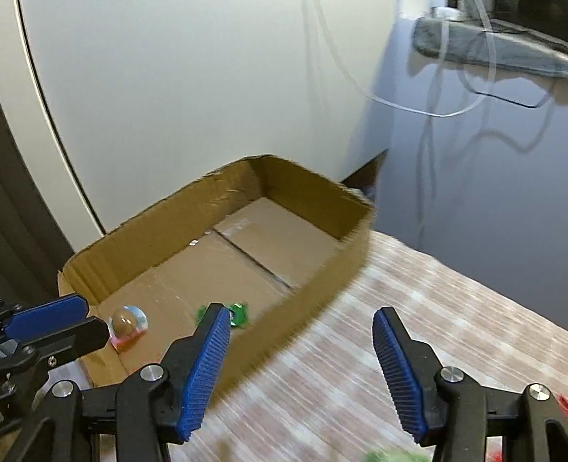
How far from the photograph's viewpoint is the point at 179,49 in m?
0.282

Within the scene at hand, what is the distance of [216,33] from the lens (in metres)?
0.301

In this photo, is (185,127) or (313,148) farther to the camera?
(313,148)

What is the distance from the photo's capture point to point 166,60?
10.99 inches

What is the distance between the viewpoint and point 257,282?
0.288 meters

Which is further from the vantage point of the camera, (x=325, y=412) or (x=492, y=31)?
(x=492, y=31)

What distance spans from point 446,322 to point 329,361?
0.107 m

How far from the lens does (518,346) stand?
0.673 feet

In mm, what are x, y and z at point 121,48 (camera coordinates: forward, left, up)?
(237, 158, 174)

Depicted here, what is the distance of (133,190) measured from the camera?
0.323 metres

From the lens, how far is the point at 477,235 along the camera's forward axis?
64.8cm

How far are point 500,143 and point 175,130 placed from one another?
58.0 centimetres

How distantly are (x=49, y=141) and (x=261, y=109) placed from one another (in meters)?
0.274

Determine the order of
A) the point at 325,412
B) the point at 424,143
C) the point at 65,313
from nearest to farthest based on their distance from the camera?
1. the point at 65,313
2. the point at 325,412
3. the point at 424,143

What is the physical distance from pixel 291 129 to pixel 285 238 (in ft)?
0.698

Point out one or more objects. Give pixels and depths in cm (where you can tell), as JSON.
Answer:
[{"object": "green candy packet", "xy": [238, 313], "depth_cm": 26.2}, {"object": "open cardboard box", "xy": [348, 241], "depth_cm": 23.4}, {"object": "clear capsule", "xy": [128, 321]}, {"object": "checked cloth", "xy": [476, 313], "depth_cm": 23.8}]

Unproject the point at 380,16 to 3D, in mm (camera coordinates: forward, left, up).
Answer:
(479, -179, 407)

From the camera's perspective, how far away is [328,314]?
262 mm
